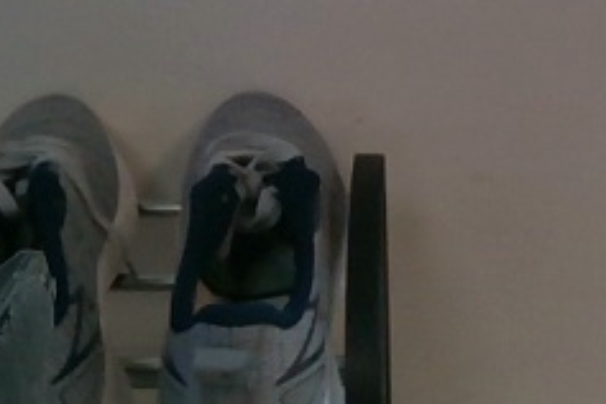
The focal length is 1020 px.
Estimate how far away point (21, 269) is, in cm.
9.2
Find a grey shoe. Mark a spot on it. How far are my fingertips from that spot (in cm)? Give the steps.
Where the fingertips would meet: at (474, 289), depth: about 10.0 cm
Grey shoe: at (249, 366), depth: about 45.9 cm
Forward = object depth - fingertip depth = 45.9 - 10.0 = 35.9 cm
Right of the fingertips: about -7.3 cm
Down from the fingertips: about 11.6 cm
Total distance = sqrt(forward^2 + right^2 + down^2) = sqrt(35.9^2 + (-7.3)^2 + 11.6^2) = 38.4 cm
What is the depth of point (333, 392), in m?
0.514
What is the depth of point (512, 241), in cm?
67.0
